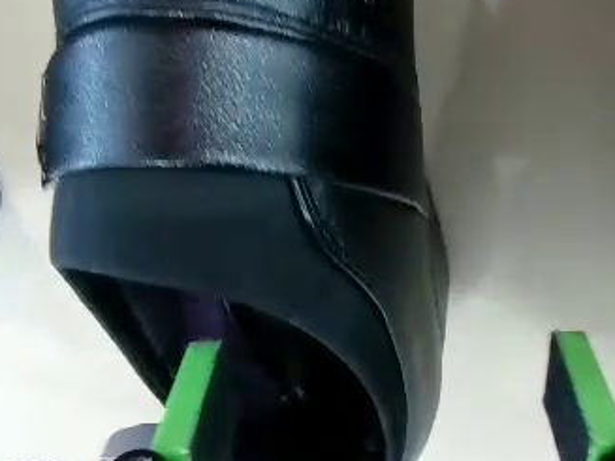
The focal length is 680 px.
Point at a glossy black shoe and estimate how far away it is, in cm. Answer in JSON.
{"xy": [232, 132], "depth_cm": 11.0}
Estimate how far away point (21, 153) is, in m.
0.24
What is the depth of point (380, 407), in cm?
12.8
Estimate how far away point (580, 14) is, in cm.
16.4
